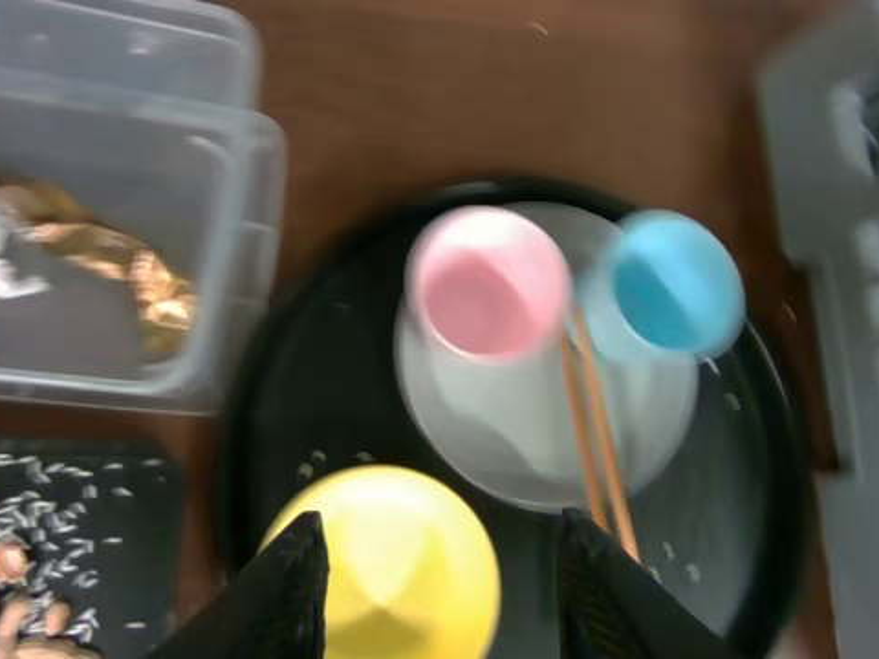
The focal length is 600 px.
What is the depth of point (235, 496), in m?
0.323
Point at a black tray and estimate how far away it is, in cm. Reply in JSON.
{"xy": [317, 418], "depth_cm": 34.9}
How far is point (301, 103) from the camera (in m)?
0.394
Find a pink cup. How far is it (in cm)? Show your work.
Pixel: (488, 284)
Edges: (407, 284), (570, 284)
Size in pixels = 570 - 407 = 163 px
Physical size ~ 8.1 cm
Distance from the camera = focal length * physical size / size in pixels = 600 * 8.1 / 163 = 29.8 cm
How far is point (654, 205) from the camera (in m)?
0.426
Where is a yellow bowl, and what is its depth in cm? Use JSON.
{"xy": [414, 588], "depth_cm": 33.6}
